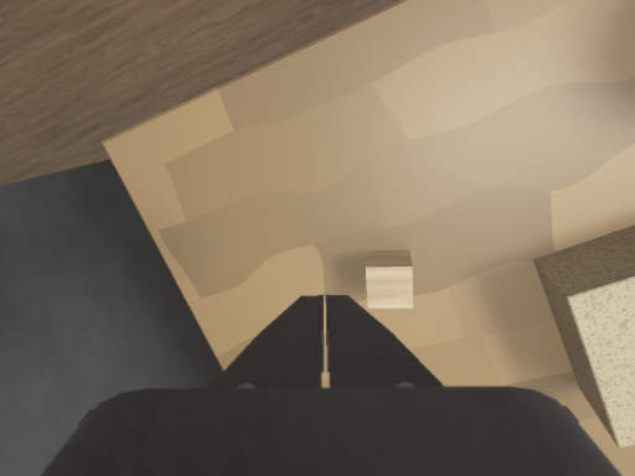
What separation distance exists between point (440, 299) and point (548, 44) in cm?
16.4

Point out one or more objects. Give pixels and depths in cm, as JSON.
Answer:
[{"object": "block", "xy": [390, 279], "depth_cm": 25.3}]

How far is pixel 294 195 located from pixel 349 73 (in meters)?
0.08

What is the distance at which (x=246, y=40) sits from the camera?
96.3cm

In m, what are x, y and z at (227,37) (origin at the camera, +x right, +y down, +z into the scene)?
(-0.210, -0.468, 0.968)

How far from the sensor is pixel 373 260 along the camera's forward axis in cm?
26.2

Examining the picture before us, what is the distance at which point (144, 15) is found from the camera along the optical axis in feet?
3.21

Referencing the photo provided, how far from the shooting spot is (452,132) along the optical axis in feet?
0.81

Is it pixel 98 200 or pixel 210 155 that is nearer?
pixel 210 155

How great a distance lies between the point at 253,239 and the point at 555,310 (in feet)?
0.66

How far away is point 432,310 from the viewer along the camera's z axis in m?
0.29

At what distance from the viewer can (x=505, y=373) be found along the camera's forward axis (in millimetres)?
294

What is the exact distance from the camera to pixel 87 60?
103.5cm

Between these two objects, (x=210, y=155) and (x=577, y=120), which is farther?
(x=210, y=155)

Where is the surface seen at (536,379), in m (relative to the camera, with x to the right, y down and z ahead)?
(0.155, 0.100, 0.292)

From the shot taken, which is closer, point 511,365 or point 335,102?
point 335,102

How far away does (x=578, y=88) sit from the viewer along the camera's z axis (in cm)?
22.9

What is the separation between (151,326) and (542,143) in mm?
438
